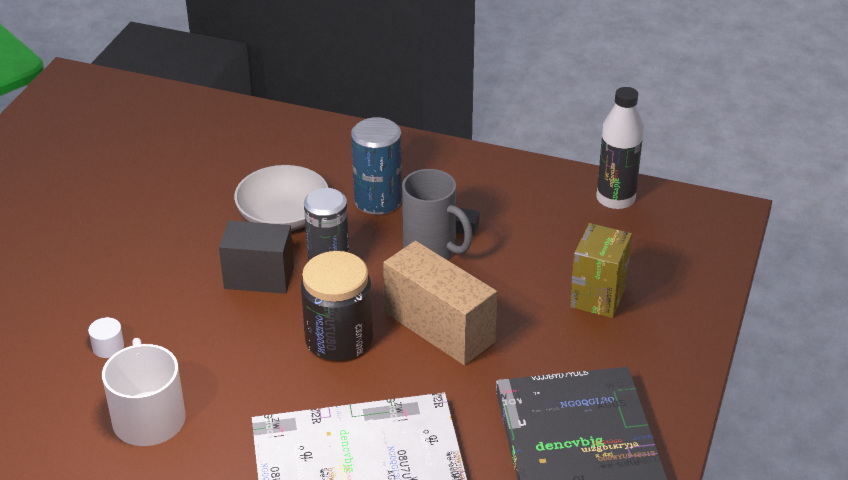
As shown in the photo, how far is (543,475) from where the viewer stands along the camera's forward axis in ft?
5.21

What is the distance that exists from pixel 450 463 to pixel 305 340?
0.884ft

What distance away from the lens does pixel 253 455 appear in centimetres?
163.8

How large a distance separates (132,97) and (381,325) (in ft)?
2.08

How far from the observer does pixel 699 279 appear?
1.86 metres

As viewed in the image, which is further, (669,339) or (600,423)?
(669,339)

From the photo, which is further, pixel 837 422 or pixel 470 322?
pixel 837 422

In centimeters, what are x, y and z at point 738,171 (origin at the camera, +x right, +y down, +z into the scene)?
(73.2, -15.9, 335.0)

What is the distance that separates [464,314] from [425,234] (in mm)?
191

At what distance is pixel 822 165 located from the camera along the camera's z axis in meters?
3.37

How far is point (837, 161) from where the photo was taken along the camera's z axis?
3.38 metres

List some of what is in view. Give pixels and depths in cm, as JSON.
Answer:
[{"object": "jar", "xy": [337, 305], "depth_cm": 168.9}]

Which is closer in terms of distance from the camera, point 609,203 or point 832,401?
point 609,203

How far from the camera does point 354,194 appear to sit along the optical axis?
1969 millimetres

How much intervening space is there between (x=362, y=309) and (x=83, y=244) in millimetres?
442

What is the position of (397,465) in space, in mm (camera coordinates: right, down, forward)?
(-30, 251, 1602)

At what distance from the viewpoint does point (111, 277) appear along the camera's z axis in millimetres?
1871

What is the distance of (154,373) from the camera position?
66.49 inches
